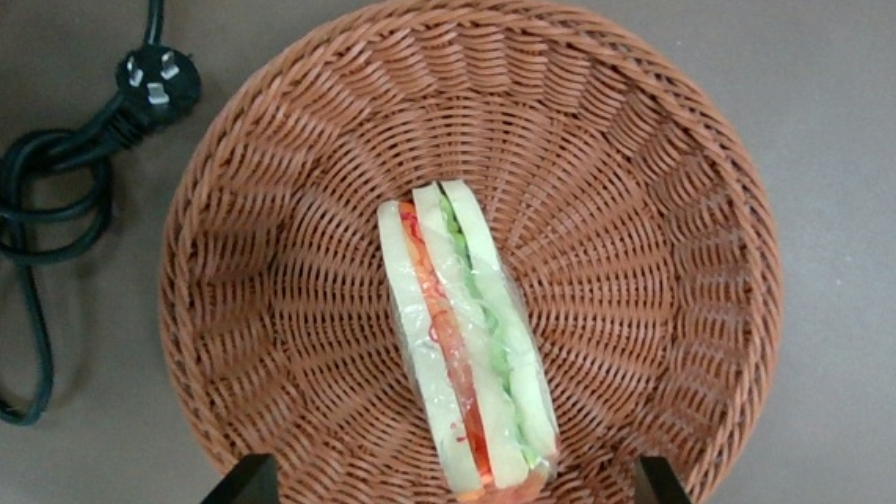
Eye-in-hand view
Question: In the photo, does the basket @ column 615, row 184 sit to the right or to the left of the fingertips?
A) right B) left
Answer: A

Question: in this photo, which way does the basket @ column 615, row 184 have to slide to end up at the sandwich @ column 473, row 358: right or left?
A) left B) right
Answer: A

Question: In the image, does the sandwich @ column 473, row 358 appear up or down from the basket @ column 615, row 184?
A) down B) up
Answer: A

